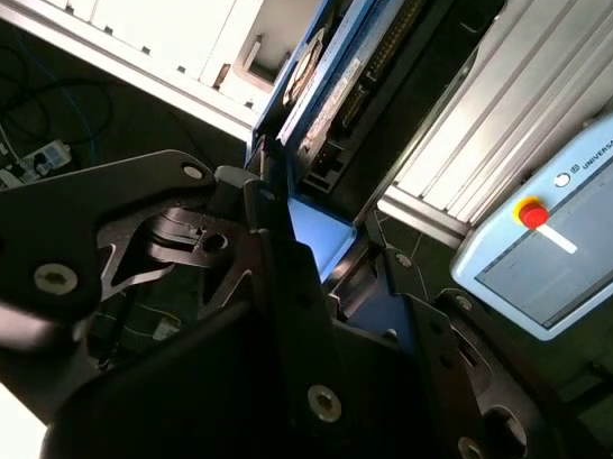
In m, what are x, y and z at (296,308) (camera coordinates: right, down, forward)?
(-0.002, 0.014, 0.080)

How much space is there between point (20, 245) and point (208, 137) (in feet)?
4.375

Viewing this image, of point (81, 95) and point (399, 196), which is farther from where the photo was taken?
point (81, 95)

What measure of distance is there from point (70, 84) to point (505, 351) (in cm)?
140.8

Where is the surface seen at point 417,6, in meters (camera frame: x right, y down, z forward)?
(0.029, -0.058, 0.114)

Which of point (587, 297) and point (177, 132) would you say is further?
point (177, 132)

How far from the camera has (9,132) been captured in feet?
4.177

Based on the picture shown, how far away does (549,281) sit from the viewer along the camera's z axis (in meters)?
0.599

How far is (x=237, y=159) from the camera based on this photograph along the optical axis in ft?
4.554

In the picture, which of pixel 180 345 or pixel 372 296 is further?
pixel 372 296

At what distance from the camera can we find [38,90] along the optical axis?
4.024ft

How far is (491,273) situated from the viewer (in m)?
0.583

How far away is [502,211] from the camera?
53.7 cm

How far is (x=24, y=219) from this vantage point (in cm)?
7.1

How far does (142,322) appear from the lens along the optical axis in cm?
164.5

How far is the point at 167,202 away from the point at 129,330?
68.24 inches

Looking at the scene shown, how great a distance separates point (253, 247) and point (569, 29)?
52.2 cm
